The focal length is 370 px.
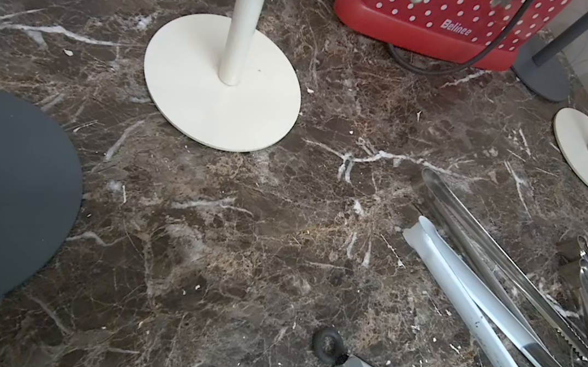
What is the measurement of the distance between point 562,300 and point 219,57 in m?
0.423

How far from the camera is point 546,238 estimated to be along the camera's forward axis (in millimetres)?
412

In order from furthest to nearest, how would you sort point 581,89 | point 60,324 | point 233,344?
point 581,89
point 233,344
point 60,324

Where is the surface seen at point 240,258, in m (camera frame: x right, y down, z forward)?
(-0.039, 0.052, 0.270)

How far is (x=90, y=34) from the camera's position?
0.985 feet

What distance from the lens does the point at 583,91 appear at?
60.0 cm

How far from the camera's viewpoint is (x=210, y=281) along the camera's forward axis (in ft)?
0.838

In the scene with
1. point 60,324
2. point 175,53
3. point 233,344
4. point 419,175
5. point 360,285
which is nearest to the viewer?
point 60,324

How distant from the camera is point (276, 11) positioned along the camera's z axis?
0.396 meters

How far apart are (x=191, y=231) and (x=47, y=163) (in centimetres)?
10.2

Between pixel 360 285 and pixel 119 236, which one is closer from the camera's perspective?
pixel 119 236

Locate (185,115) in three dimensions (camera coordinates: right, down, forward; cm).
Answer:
(-8.7, -5.2, 29.7)

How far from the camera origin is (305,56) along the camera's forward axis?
38.4 cm

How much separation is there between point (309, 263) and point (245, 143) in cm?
10.7

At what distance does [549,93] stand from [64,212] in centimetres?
63.0

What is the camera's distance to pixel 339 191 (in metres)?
0.329

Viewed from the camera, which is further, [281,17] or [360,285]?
[281,17]

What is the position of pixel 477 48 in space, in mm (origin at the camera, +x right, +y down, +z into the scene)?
(230, -158, 454)

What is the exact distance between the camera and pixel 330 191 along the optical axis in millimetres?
326

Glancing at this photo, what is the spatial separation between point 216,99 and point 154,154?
0.232ft

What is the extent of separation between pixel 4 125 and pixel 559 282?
520 millimetres

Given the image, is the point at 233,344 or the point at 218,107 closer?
the point at 233,344

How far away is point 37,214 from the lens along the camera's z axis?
0.230 meters
